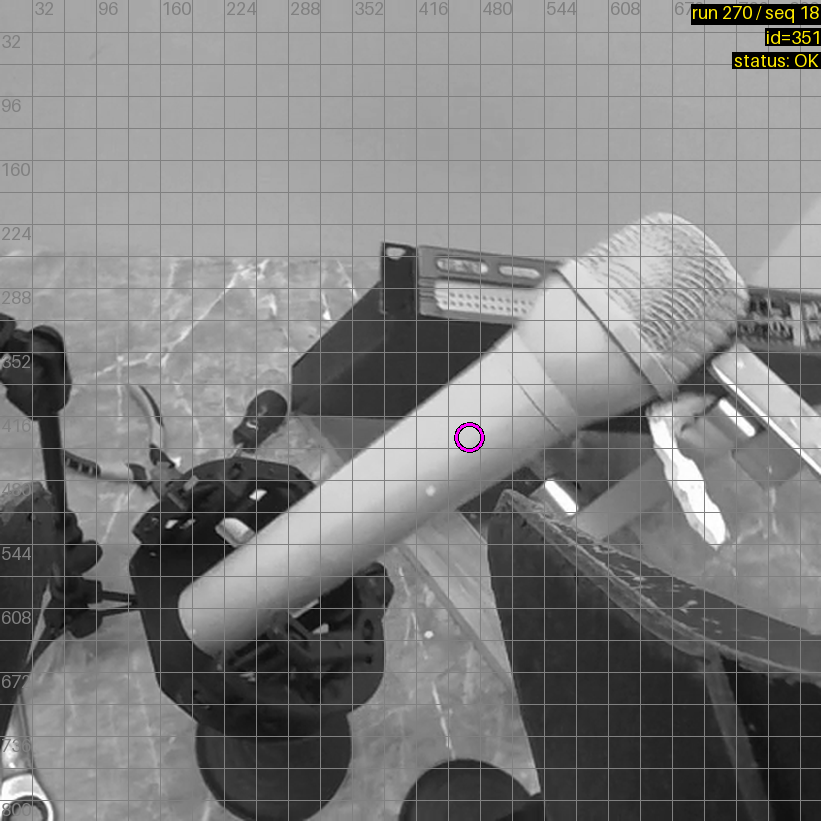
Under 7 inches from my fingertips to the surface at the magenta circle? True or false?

true

